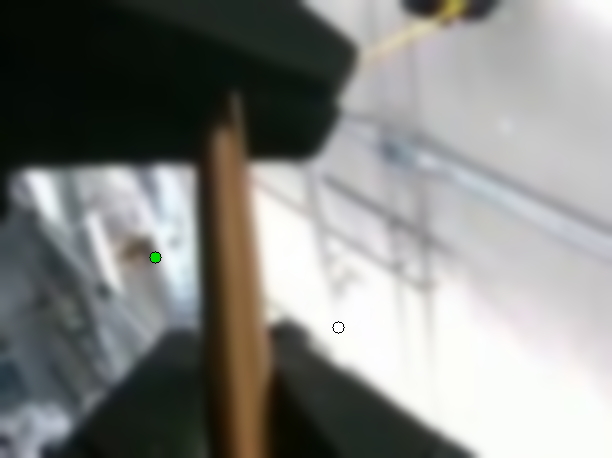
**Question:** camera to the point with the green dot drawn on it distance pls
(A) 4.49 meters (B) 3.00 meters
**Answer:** A

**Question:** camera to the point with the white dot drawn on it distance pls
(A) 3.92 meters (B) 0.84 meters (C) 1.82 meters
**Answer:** A

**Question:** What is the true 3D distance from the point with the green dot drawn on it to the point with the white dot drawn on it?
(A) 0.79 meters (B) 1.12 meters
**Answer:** B

